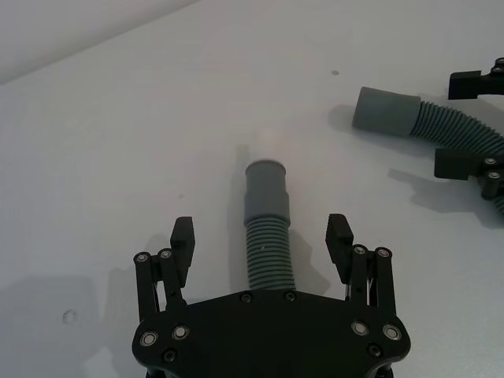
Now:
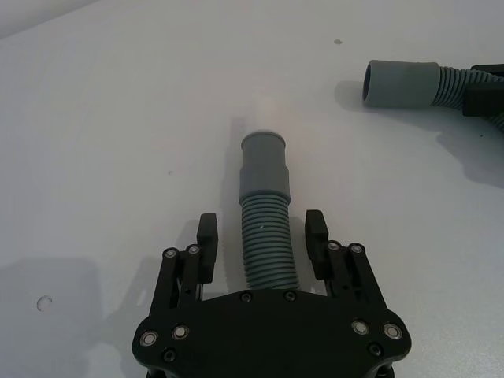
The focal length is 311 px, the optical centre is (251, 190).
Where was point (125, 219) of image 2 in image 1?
[141, 241]
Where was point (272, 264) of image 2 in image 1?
[271, 281]
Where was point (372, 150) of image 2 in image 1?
[366, 171]
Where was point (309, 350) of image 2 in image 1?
on the gripper
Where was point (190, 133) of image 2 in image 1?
[198, 160]
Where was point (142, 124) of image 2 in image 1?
[154, 153]
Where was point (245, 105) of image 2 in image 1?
[247, 133]
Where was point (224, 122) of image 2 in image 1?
[228, 149]
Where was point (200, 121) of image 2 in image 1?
[207, 149]
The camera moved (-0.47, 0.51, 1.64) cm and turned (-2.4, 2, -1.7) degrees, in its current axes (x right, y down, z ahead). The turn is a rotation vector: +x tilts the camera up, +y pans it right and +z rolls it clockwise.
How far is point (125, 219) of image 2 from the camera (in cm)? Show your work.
Match in image 1: (141, 241)
Lens distortion: small
Without the rotation = (141, 241) rotated by (2.4, -2, 1.7) degrees = (128, 225)
Parallax in y = 225 - 219 = 6 px, too small to triangulate
Depth by eye: about 16.7 cm
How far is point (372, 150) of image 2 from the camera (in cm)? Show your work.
Match in image 1: (366, 171)
Lens distortion: small
Without the rotation = (366, 171) rotated by (2.4, -2, 1.7) degrees = (355, 161)
Parallax in x = 355 - 372 = -17 px
Pixels from centre = 355 - 251 = 104 px
Depth = (focal length * move right - pixels from centre * move ahead) / parallax = (311 * (-0.47) - 104 * 1.64) / (-17) = (-146.17 - 170.56) / (-17) = -316.73 / (-17) = 18.6 cm
